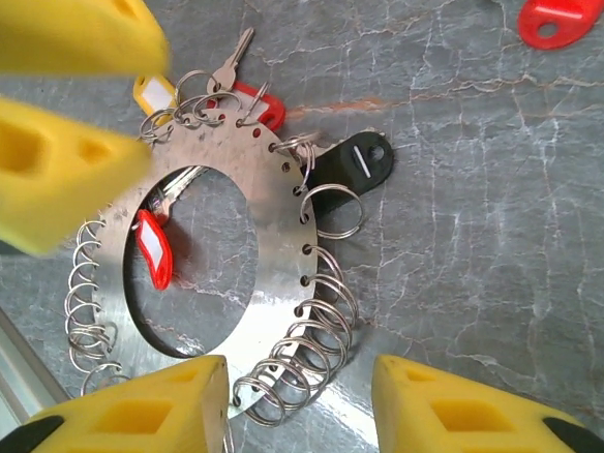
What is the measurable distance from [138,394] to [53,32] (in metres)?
0.095

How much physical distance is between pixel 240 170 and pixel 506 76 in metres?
0.105

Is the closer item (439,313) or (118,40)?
(118,40)

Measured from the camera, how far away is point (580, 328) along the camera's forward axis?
0.113m

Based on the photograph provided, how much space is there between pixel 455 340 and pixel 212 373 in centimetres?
8.2

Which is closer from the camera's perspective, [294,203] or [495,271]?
[495,271]

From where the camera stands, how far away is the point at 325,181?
15.7cm

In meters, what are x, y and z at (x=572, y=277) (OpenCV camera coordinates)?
(0.078, 0.015, 0.116)

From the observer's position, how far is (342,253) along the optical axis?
15.3 cm

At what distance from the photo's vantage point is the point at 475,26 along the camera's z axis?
0.144 metres

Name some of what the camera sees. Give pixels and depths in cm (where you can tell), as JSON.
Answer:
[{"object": "pale yellow tag", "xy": [153, 90], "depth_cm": 22.6}, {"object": "flat grey metal plate ring", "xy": [270, 246]}, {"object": "red-tagged key", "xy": [266, 113], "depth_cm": 17.9}, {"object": "red tag", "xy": [153, 248], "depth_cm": 19.4}, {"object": "black-tagged key", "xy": [363, 162], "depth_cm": 15.2}]

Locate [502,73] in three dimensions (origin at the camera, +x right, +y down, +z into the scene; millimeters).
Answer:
(68, -52, 136)

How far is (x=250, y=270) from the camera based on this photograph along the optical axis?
0.172m

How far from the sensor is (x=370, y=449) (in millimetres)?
134

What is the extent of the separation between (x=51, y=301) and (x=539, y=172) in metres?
0.259

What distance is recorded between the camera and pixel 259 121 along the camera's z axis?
17.8 centimetres

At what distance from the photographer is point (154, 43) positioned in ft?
0.354

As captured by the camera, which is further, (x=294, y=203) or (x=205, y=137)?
(x=205, y=137)
